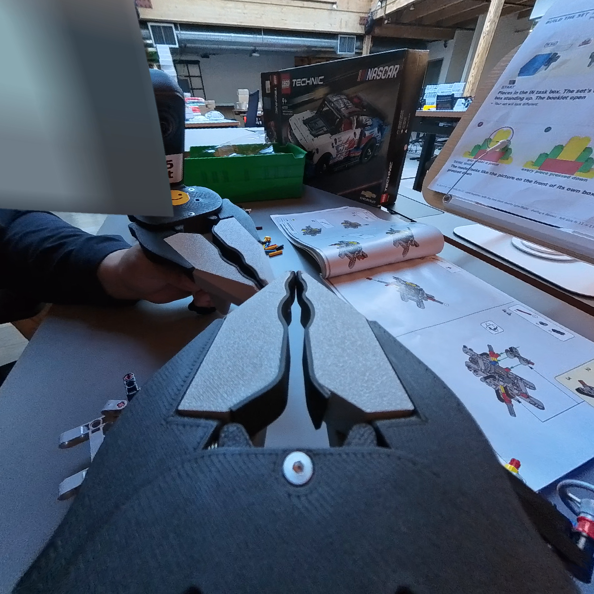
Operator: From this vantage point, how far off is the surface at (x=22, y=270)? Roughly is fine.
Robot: 11 in, roughly.
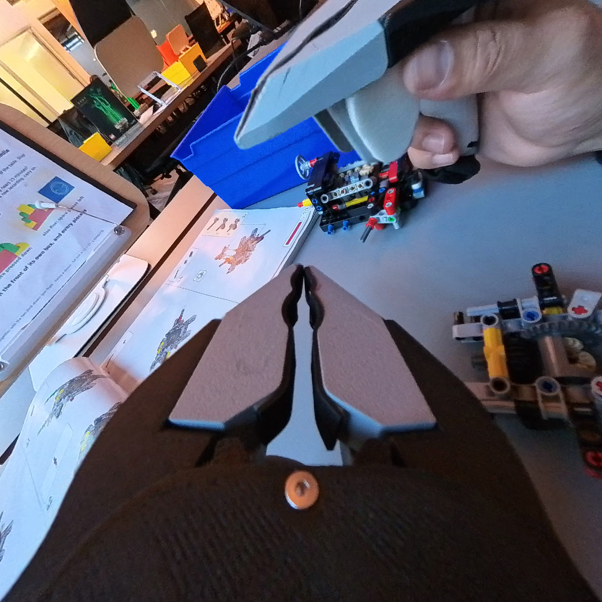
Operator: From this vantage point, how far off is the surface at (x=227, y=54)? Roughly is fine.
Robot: 66 in, roughly.
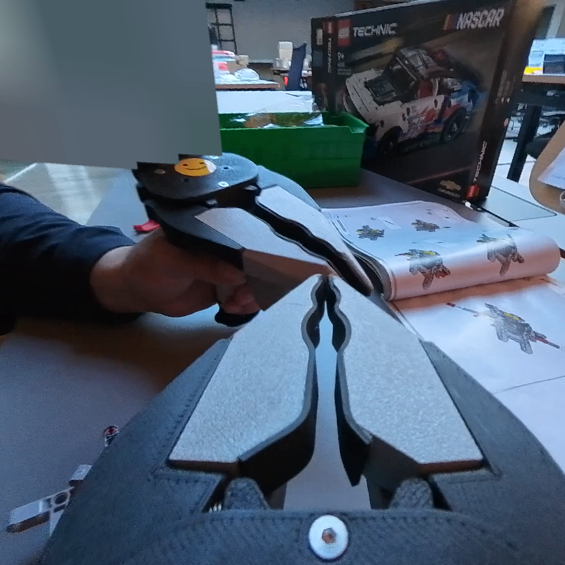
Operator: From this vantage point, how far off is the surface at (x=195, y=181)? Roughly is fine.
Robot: 9 in, roughly.
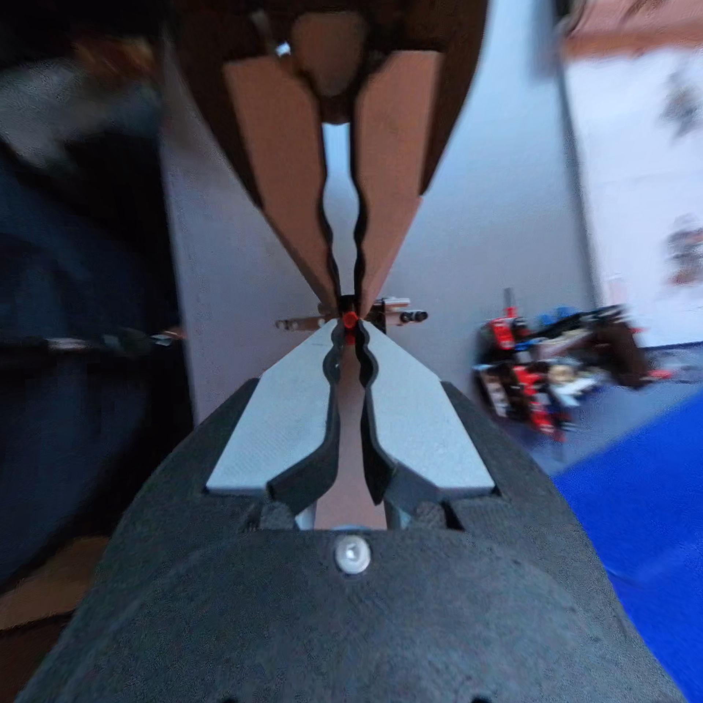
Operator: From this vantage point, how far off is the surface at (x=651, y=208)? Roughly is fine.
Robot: 9 in, roughly.
